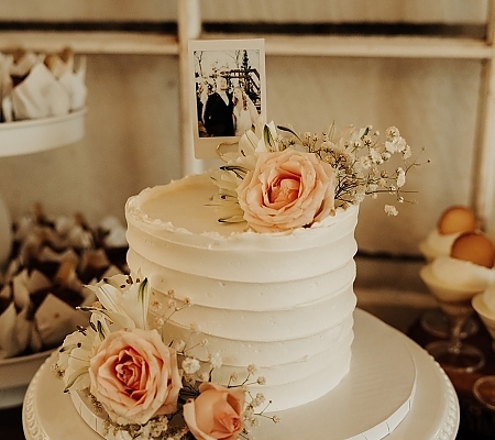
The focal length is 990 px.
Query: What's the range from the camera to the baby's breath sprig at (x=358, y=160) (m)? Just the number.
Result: 0.686
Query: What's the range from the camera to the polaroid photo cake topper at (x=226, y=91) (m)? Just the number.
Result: 0.722
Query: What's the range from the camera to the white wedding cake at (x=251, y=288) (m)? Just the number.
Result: 0.655
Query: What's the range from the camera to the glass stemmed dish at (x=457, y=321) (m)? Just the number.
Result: 0.879
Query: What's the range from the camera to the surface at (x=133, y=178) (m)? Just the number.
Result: 1.059
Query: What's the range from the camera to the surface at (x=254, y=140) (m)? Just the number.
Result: 0.695
